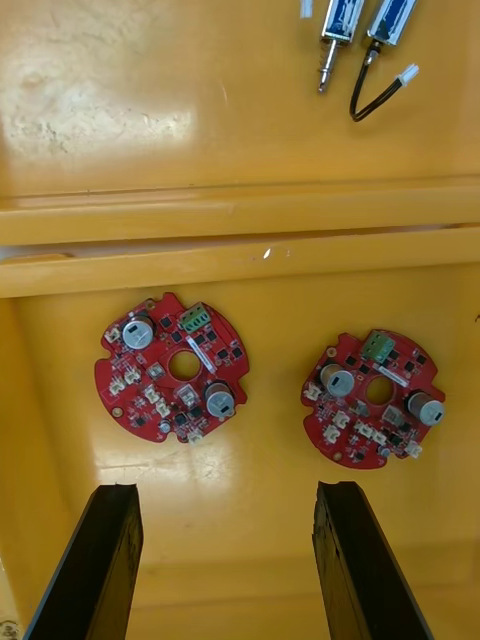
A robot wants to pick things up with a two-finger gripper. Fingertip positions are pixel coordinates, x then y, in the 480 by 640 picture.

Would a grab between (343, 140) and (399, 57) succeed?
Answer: Yes

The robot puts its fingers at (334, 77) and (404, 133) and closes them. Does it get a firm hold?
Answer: Yes

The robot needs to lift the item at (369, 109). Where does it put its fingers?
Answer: [[353, 78], [389, 122]]

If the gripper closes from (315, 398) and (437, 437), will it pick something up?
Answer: No

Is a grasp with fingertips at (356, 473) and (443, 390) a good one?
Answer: Yes

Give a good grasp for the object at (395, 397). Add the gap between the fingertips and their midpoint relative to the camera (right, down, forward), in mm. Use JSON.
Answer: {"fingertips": [[321, 460], [436, 384]], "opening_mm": 89, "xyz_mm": [96, 74, 255]}

